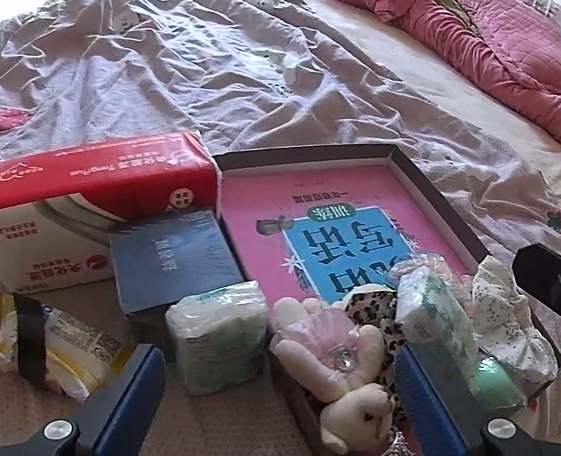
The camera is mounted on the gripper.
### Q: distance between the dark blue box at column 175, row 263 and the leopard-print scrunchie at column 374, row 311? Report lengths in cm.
13.1 cm

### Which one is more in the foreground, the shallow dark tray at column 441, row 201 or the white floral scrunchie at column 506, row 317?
The white floral scrunchie

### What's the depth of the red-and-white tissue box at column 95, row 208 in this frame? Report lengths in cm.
24.1 cm

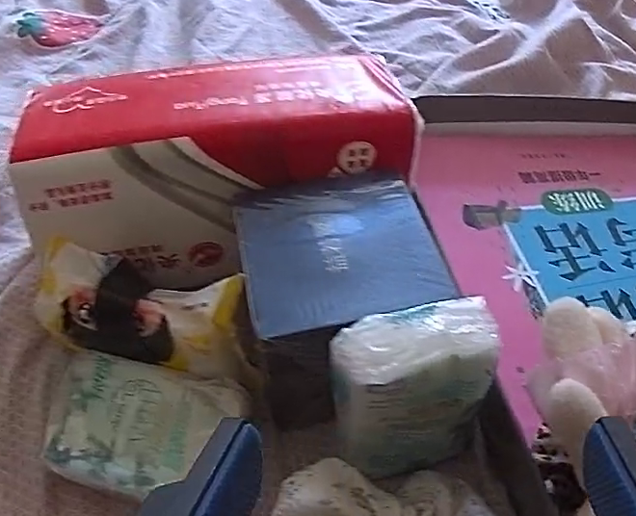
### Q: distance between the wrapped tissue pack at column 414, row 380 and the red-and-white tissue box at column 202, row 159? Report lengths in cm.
12.1 cm

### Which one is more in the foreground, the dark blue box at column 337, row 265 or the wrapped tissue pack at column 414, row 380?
The wrapped tissue pack

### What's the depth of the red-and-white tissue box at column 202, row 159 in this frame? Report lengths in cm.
23.5 cm

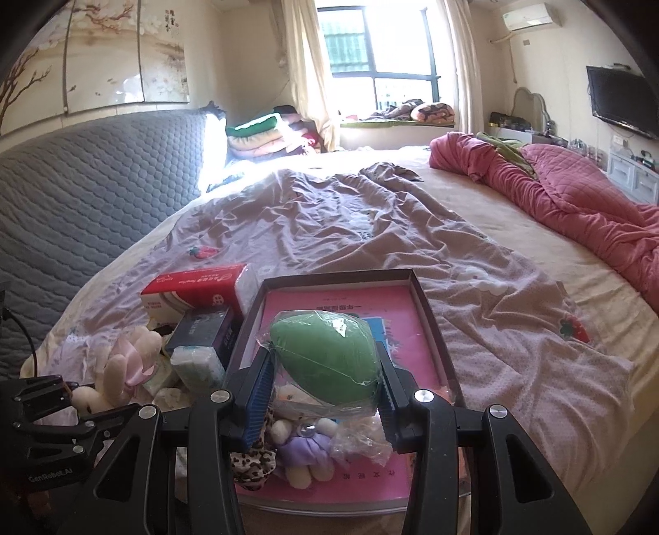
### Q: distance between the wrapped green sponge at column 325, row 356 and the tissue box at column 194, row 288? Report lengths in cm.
26.9 cm

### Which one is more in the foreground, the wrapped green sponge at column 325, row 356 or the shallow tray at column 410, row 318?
The wrapped green sponge

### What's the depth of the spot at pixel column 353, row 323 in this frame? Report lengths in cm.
10.8 cm

